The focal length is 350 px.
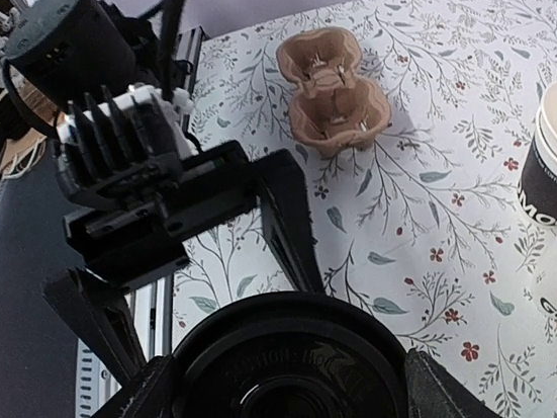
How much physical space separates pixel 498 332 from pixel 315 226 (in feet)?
0.659

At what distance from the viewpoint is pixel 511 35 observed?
38.9 centimetres

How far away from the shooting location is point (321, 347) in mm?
101

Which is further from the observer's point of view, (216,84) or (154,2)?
(154,2)

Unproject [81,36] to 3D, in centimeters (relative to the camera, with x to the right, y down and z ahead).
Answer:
(-9.3, -8.0, 13.0)

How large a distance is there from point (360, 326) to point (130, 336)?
124 mm

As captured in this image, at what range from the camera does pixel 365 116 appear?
1.189 feet

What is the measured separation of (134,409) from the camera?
68mm

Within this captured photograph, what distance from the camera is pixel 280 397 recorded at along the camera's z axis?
10.3 centimetres

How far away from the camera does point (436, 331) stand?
0.258 m

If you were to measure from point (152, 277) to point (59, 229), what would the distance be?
0.372 meters

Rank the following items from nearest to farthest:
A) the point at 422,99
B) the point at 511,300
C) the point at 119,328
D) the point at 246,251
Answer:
the point at 119,328 < the point at 511,300 < the point at 246,251 < the point at 422,99

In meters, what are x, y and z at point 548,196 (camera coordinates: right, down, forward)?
(0.219, -0.008, 0.220)

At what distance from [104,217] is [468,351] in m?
0.282

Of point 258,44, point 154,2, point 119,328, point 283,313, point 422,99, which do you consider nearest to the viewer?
point 283,313

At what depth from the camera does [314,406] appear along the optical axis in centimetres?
10.0

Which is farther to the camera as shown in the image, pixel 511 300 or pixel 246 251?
pixel 246 251

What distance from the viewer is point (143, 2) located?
554mm

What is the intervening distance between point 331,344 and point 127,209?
107 millimetres

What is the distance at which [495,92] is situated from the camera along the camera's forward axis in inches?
13.82

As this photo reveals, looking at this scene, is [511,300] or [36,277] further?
[36,277]

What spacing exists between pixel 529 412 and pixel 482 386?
0.052 m

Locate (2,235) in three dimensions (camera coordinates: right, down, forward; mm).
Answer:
(-513, 53, 498)
